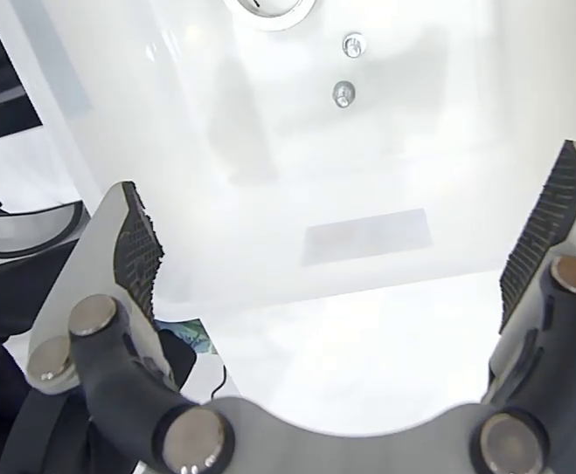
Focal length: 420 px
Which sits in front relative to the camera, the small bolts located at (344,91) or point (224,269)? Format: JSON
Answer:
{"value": "small bolts located at (344,91)"}
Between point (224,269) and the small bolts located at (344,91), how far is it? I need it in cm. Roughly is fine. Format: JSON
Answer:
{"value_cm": 16}
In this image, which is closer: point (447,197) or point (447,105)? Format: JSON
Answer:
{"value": "point (447,105)"}
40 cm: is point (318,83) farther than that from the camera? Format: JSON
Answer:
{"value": false}
